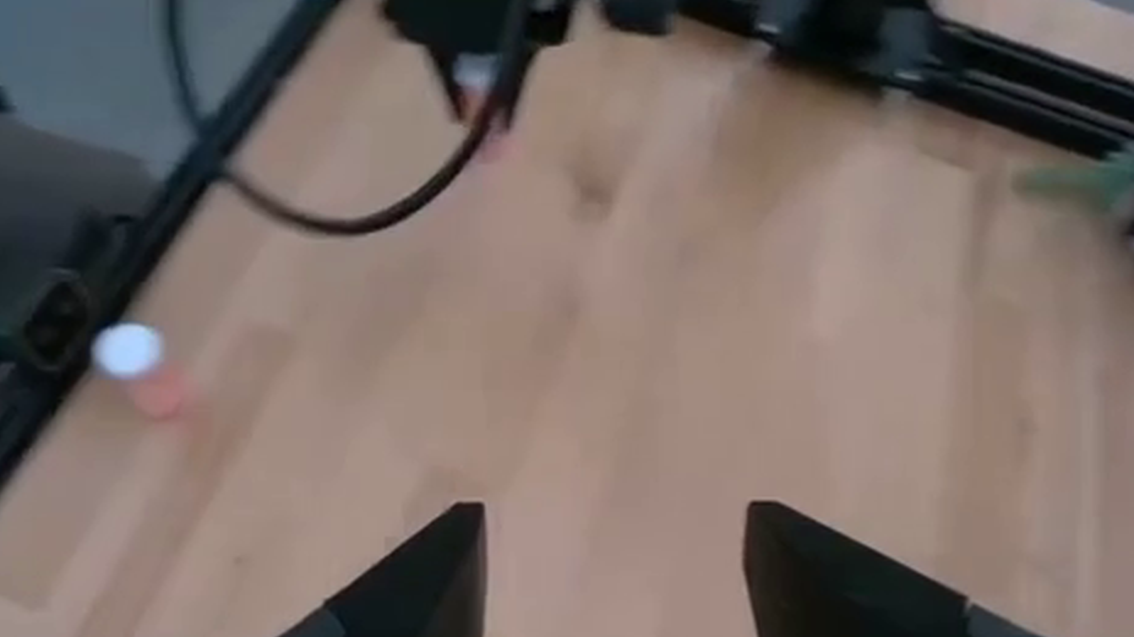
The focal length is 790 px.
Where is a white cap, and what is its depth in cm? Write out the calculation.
Location: (131, 346)
Edges: (91, 351), (162, 351)
Size in pixels = 162 − 91 = 71 px
True size ≈ 3.2 cm
Distance = focal length × true size / size in pixels = 790 × 3.2 / 71 = 35.6 cm
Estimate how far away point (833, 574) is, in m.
0.080
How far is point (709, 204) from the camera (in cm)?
53.2
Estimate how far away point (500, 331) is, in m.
0.468
